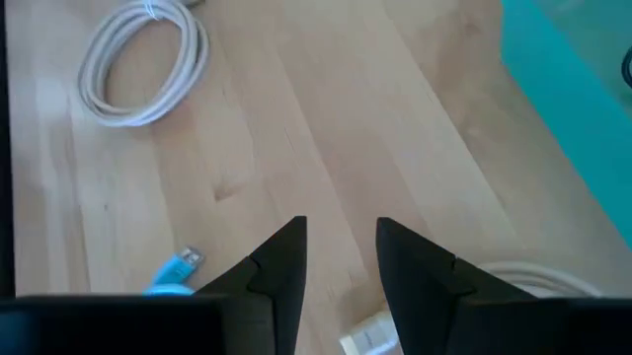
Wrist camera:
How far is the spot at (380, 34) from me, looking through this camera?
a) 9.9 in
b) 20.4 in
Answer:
a) 9.9 in
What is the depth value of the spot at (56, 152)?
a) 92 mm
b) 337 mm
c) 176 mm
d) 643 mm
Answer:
b) 337 mm
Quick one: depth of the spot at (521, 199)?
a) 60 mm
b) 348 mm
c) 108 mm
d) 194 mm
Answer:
d) 194 mm
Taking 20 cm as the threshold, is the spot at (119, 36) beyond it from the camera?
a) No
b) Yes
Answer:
b) Yes
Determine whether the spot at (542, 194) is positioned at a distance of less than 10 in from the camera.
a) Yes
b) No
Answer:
a) Yes
